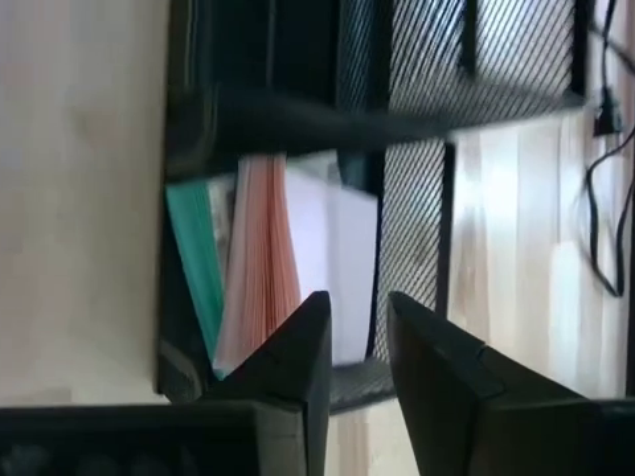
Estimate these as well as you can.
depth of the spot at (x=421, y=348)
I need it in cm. 8.1 centimeters
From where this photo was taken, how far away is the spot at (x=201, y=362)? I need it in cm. 15.7 centimeters
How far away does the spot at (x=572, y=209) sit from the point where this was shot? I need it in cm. 32.8 centimeters
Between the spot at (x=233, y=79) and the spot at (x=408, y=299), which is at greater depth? the spot at (x=233, y=79)
